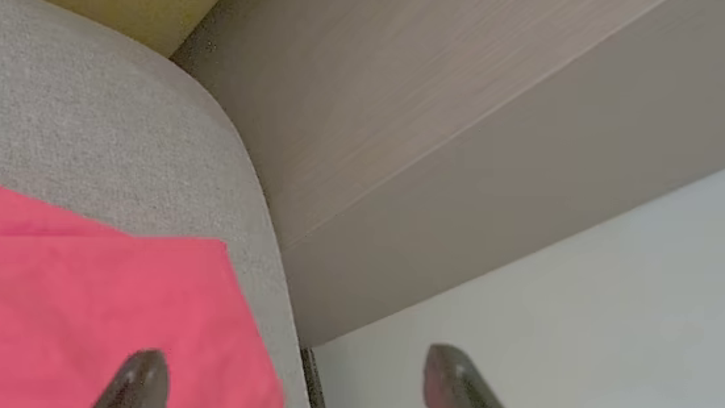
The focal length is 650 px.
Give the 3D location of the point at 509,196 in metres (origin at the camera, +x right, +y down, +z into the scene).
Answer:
(0.078, -0.002, 0.367)

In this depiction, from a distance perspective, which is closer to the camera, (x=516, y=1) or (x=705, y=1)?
(x=705, y=1)

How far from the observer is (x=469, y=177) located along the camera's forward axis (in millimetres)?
353

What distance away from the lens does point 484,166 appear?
0.35 m

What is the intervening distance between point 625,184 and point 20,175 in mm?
294

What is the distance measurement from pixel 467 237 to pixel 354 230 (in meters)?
0.07

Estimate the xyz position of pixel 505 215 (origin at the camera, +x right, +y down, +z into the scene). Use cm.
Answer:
(8.0, 0.8, 38.4)

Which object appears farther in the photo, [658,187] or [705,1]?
[658,187]

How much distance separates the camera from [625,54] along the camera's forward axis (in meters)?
0.29

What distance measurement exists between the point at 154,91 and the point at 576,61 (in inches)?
8.18

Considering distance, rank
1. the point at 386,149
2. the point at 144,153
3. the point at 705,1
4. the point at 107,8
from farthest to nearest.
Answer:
the point at 107,8 → the point at 386,149 → the point at 144,153 → the point at 705,1

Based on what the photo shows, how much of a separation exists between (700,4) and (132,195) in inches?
9.39

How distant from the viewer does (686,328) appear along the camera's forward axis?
1.217 feet

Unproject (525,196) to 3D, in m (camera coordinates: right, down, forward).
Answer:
(0.087, -0.002, 0.367)

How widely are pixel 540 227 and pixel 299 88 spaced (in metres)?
0.17

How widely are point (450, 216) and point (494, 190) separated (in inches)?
1.24

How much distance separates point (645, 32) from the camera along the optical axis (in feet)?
0.91

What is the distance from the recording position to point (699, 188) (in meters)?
0.36

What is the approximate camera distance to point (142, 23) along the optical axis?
16.87 inches

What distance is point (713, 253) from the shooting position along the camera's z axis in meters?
0.36

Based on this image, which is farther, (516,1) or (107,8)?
(107,8)

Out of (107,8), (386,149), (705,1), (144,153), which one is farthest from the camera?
(107,8)

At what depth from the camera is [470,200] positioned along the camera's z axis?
14.64 inches
